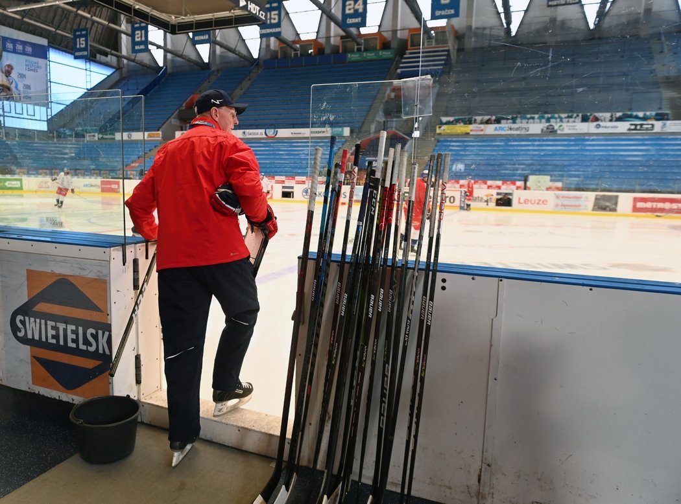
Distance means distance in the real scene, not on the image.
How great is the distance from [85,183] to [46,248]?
34 centimetres

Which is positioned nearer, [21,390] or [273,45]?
[21,390]

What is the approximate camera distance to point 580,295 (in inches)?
54.1

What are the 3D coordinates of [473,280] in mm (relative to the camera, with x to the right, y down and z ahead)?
(409, 87, 1475)

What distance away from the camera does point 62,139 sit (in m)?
2.18

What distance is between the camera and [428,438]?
5.09 ft

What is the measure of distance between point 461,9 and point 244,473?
1771mm

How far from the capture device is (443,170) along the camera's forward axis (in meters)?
1.50

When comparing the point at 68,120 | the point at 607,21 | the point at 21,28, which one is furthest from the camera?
the point at 21,28

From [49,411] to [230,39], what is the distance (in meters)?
21.2

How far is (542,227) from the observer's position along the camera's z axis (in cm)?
194

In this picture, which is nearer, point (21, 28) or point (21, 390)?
point (21, 390)

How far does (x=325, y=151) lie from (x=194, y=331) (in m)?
0.80

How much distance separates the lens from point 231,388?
70.8 inches

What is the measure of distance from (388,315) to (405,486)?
23.1 inches

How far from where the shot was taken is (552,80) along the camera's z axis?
1501 millimetres

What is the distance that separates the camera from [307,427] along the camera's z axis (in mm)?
1694

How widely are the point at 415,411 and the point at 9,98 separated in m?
2.40

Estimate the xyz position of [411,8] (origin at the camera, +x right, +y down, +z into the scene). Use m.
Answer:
(2.26, -7.78, 15.24)

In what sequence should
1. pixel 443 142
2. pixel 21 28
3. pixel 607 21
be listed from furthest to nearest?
pixel 21 28 → pixel 443 142 → pixel 607 21

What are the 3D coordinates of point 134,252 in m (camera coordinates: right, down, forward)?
(-0.84, 0.00, 1.96)

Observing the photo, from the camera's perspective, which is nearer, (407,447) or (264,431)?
(407,447)

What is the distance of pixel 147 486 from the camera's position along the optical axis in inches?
61.4
